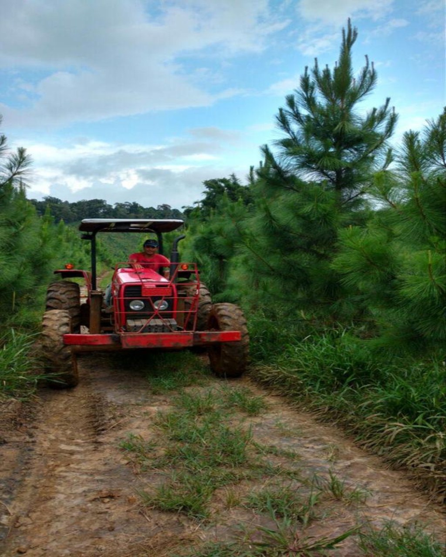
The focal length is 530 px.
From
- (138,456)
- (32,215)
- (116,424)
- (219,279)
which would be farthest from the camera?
(219,279)

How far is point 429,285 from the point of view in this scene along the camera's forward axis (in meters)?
2.92

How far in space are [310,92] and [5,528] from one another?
5.88 m

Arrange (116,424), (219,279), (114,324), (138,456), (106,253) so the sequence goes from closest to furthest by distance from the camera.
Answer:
(138,456), (116,424), (114,324), (219,279), (106,253)

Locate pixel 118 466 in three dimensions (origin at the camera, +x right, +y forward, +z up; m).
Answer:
(-0.67, 3.41, -1.21)

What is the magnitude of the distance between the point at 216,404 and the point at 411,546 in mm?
2467

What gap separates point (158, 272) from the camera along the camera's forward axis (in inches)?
256

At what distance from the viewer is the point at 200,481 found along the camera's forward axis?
3.08 m

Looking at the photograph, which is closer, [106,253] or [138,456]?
[138,456]

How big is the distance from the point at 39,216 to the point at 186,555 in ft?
25.7

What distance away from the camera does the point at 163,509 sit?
9.18 feet

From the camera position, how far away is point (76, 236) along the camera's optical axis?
92.0ft

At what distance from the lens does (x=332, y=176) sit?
663cm

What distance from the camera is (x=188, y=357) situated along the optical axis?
258 inches

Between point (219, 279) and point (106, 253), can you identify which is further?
point (106, 253)

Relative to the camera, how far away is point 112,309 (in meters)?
5.89

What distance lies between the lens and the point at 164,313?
5.62 meters

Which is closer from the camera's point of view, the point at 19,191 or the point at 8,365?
the point at 8,365

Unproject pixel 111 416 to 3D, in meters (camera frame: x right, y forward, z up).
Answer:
(-0.92, 4.40, -1.14)

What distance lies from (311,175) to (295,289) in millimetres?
1484

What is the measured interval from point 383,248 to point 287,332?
319 cm

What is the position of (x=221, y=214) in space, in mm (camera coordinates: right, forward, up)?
(-22, 10906, 1315)

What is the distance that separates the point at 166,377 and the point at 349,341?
193 centimetres
